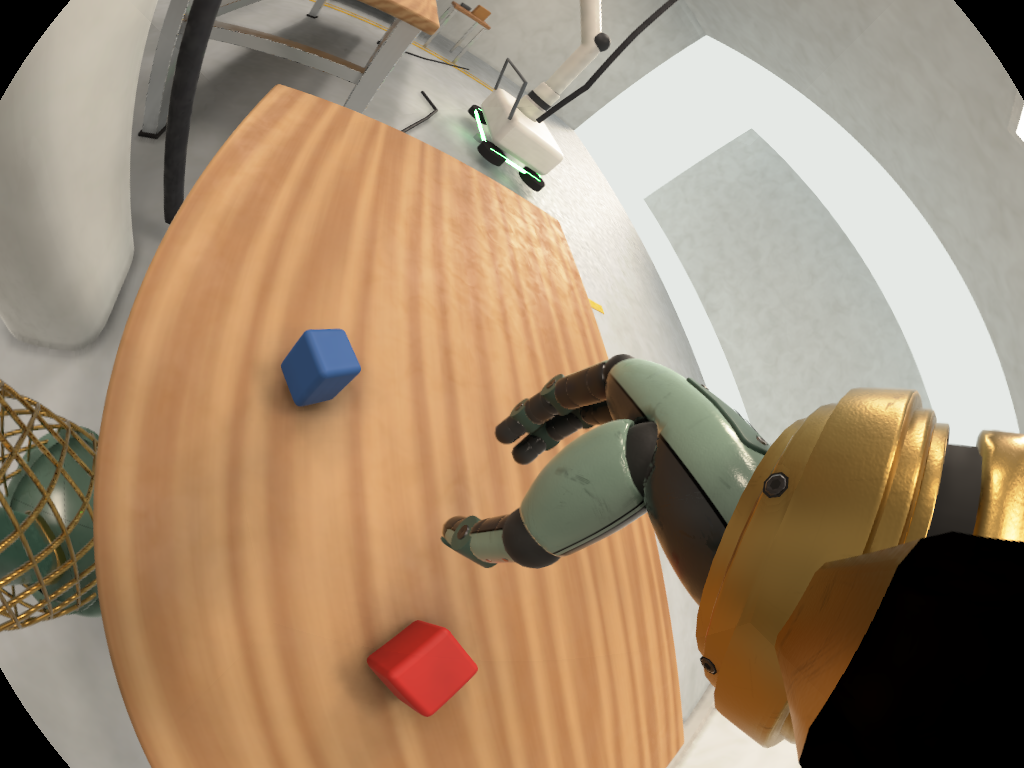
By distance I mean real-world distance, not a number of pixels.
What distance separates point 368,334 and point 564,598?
353 millimetres

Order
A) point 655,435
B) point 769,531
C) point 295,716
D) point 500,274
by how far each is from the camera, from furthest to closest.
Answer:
point 500,274 → point 295,716 → point 655,435 → point 769,531

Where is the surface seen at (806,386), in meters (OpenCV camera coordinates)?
(6.170, 0.052, 5.591)

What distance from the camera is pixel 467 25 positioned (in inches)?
160.78

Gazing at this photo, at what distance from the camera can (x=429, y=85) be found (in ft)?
8.25

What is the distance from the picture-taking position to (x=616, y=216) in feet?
15.68

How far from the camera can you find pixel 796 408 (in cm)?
571.3

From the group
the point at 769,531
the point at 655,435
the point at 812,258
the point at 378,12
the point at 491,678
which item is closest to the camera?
the point at 769,531

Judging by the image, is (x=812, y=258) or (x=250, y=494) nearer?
(x=250, y=494)

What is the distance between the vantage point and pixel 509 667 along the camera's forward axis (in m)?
0.26

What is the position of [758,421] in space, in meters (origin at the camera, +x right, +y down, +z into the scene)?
(5.341, 0.813, 6.329)

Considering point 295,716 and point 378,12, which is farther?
point 378,12

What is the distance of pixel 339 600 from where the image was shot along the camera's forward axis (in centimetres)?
20.4

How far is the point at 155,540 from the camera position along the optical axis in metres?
0.13

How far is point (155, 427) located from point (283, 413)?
0.11 metres

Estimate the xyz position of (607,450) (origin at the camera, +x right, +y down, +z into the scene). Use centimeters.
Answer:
(2.1, 1.5, 7.5)

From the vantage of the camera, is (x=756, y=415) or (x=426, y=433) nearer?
(x=426, y=433)

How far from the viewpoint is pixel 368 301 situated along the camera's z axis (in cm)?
33.3

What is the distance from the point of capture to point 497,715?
0.748ft

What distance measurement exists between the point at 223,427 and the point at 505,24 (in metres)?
7.87

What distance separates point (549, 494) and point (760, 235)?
31.146ft

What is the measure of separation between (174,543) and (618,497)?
26.6cm

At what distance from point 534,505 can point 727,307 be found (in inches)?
349.46
